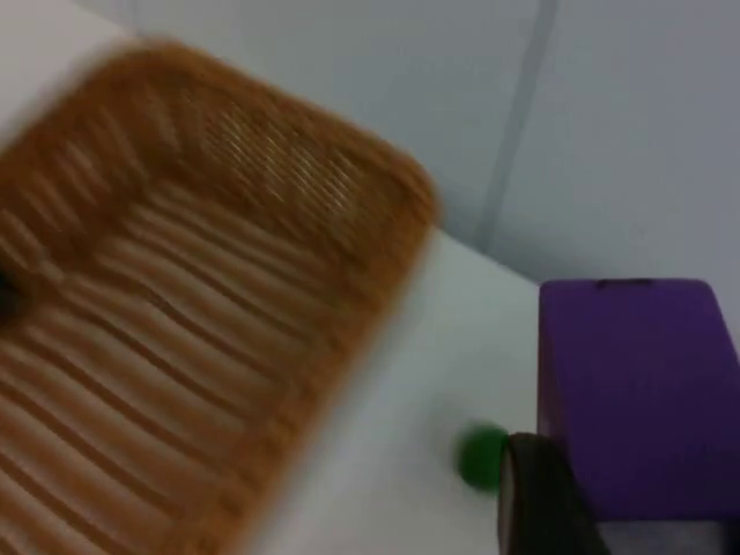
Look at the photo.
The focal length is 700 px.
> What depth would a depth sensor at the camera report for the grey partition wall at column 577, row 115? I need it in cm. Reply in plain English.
About 50.1 centimetres.
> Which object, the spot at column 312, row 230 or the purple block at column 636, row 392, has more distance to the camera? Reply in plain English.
Farther: the spot at column 312, row 230
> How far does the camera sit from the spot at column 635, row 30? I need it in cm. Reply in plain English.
Roughly 43.8 centimetres from the viewpoint.
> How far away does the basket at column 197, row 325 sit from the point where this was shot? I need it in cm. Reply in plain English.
Its depth is about 53.9 centimetres.
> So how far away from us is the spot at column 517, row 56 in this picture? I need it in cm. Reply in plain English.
The spot at column 517, row 56 sits about 49.7 centimetres away.
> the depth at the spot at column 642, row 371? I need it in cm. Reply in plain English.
Roughly 11.3 centimetres.
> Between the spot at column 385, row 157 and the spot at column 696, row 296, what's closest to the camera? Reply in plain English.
It's the spot at column 696, row 296.
